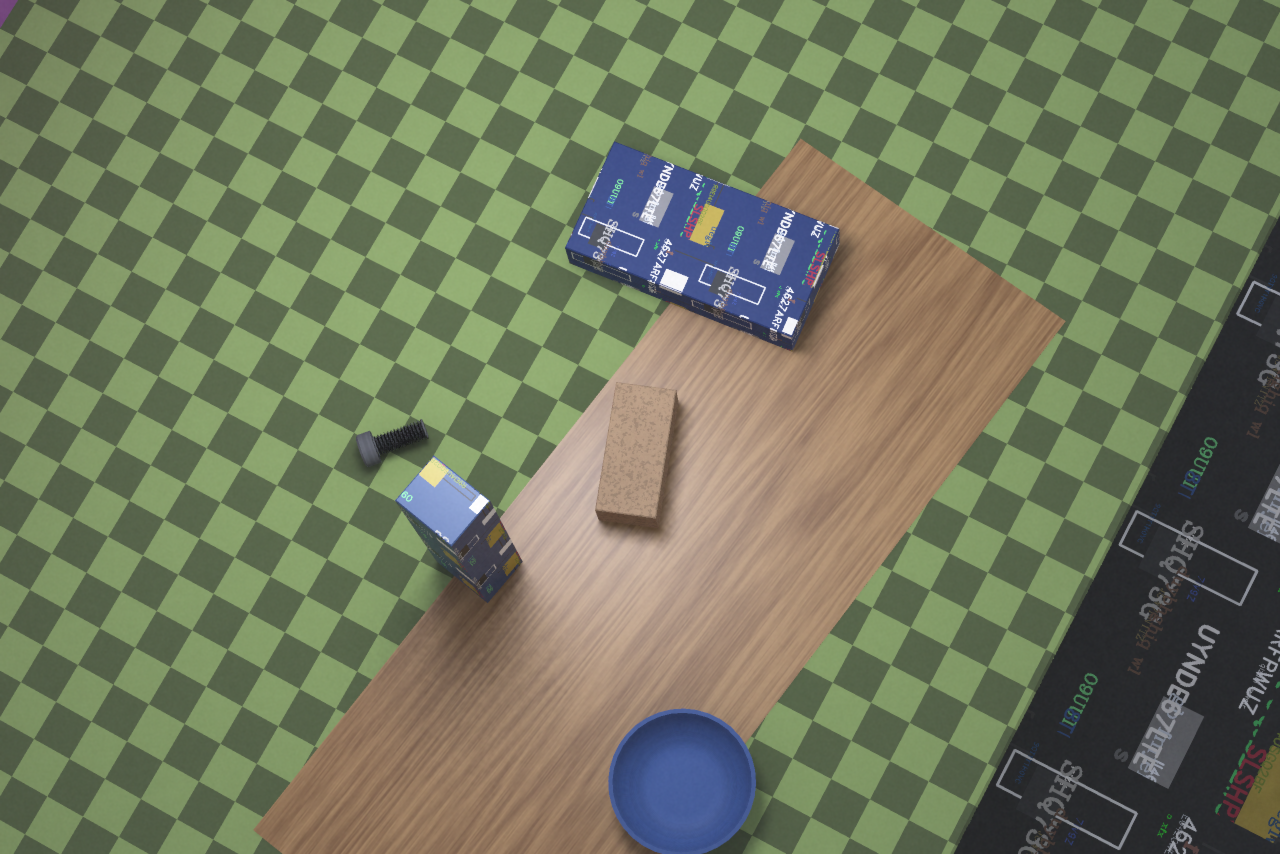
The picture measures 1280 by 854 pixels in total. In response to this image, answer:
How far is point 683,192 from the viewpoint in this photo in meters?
1.921

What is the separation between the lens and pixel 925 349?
1.916 metres

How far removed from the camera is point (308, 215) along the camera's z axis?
197.7 cm

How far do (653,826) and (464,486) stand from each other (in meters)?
0.294

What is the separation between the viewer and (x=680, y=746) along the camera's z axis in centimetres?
184.8

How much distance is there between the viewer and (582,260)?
192.9 cm

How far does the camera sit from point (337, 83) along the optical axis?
2003 mm

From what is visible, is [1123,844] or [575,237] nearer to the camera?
[575,237]

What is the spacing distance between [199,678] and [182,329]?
10.41 inches

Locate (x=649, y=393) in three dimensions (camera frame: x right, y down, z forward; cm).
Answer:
(0.7, -2.4, 188.7)

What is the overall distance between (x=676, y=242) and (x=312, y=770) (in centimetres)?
46.1

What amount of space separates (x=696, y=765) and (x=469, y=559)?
0.750 feet

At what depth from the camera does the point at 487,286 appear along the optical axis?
195.2 centimetres

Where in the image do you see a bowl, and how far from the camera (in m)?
(682, 782), 1.842 m

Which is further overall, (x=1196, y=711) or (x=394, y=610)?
(x=1196, y=711)

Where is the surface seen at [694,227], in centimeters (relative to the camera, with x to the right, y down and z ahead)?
(4.0, -14.5, 191.3)

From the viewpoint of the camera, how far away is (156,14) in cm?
202.8

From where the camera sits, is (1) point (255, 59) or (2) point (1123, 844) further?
(2) point (1123, 844)
